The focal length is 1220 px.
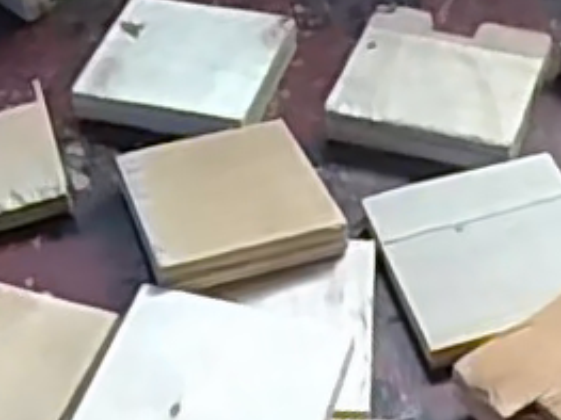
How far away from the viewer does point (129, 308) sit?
0.497 metres

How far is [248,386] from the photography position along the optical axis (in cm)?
46.5

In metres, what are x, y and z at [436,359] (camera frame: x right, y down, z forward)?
(0.062, 0.059, 0.487)

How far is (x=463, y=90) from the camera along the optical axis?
1.892 ft

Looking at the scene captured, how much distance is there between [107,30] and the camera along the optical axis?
63.1cm

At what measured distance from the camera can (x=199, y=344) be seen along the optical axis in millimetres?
481

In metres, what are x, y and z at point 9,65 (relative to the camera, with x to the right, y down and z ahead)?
(-0.143, -0.077, 0.642)

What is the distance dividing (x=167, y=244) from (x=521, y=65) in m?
0.200

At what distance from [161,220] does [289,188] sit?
2.26 inches

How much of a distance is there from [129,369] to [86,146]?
16.0 centimetres

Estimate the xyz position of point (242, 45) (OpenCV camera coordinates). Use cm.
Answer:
(-1.9, -8.3, 61.2)

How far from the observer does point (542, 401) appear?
0.445m

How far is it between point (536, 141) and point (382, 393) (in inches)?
6.47

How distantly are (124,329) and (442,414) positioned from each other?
13.0 cm

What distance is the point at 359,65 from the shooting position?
59.5 cm

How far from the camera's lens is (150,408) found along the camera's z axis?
0.460 metres

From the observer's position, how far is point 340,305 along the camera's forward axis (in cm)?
50.1
